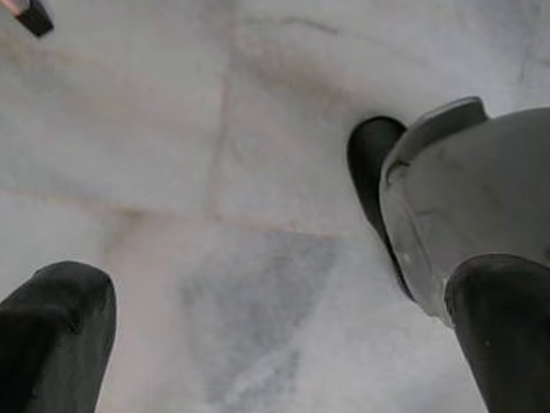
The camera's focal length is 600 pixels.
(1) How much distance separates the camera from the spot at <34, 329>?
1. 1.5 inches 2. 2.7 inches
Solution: 2.
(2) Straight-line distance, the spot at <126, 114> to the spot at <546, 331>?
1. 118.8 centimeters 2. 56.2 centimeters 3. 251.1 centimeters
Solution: 2.
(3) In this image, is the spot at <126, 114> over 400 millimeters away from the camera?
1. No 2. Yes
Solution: 2.
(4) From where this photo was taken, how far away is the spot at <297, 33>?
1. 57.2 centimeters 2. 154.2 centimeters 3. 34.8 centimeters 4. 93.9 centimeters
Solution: 1.
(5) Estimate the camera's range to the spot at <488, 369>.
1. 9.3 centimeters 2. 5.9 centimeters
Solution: 1.
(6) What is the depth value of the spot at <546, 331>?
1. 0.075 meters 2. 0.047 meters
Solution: 1.
